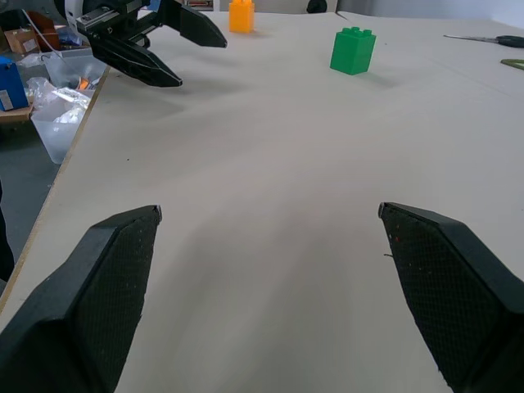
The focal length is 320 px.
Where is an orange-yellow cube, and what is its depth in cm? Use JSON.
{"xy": [241, 14], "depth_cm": 47.6}
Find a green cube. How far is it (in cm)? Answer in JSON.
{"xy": [353, 51], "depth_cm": 33.6}
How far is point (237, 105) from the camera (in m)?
0.262
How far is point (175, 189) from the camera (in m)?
0.171
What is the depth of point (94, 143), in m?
0.206
